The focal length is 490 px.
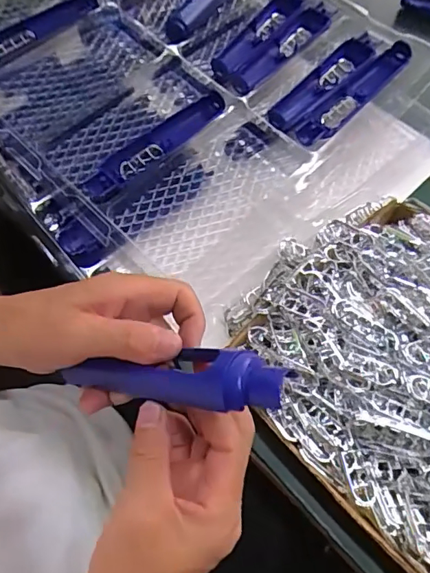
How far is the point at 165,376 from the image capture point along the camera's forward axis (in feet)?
0.938

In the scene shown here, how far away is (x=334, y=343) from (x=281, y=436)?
0.089 m

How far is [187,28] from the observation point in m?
0.588

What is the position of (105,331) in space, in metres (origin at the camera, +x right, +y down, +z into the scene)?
(-0.065, 0.027, 0.291)

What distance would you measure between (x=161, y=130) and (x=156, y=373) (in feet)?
1.029

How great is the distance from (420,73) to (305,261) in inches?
10.77

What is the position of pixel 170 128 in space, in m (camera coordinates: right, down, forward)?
(-0.047, -0.168, 0.520)

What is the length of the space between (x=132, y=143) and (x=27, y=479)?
33.4cm

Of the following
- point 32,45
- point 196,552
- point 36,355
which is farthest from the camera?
point 32,45

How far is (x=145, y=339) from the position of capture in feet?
0.956

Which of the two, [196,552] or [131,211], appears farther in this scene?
[131,211]

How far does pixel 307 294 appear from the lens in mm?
432

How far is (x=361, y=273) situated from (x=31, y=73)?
414mm

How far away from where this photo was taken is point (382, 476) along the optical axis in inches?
14.95

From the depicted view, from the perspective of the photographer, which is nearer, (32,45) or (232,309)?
(232,309)

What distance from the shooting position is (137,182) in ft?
1.649

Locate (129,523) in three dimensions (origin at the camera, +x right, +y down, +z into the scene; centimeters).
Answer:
(-4.5, 12.5, 25.9)

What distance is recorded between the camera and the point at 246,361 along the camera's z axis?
265mm

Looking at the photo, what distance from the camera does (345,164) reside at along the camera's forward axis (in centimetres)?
52.4

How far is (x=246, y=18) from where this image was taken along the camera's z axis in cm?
58.8

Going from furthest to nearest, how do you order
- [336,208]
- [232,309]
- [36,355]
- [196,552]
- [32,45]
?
[32,45] → [336,208] → [232,309] → [36,355] → [196,552]

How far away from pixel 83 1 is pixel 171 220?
1.012 feet

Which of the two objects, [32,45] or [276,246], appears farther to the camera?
[32,45]
